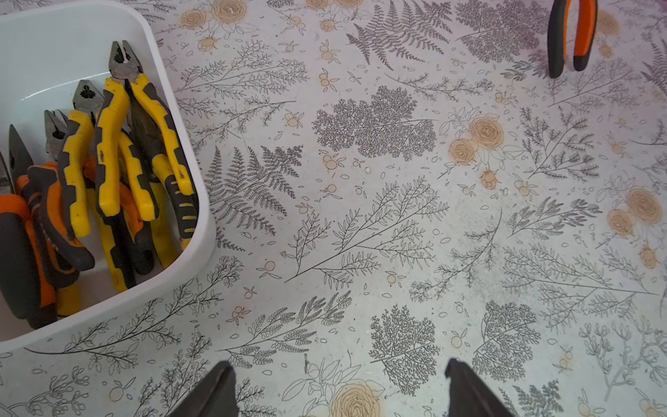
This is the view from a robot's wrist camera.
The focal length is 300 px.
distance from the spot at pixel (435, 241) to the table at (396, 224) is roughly 4 cm
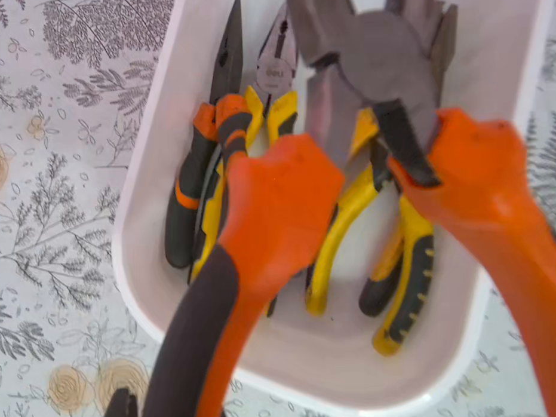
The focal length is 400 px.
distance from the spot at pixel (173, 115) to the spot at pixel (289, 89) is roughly 7 cm
